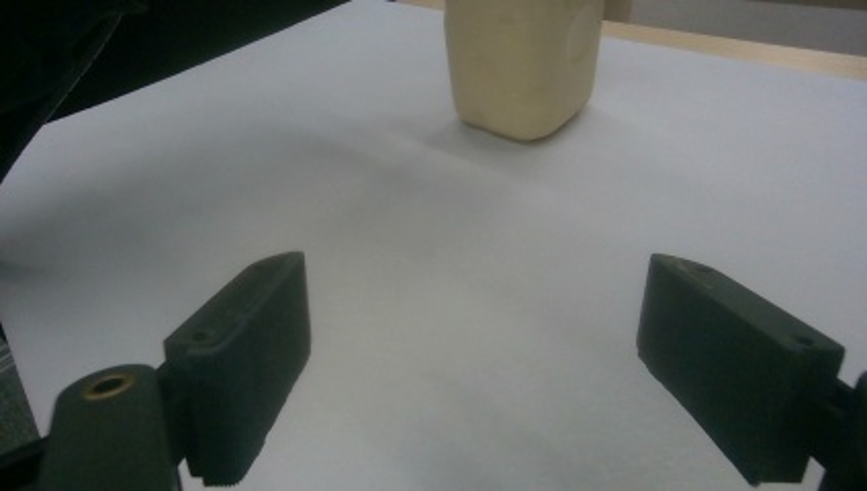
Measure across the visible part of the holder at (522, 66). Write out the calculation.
Real size ≈ 9.9 cm
Edges: (450, 70), (596, 70)
Size in pixels = 596 - 450 = 146 px
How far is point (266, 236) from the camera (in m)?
0.272
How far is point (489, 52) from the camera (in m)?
0.276
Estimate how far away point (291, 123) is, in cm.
37.4
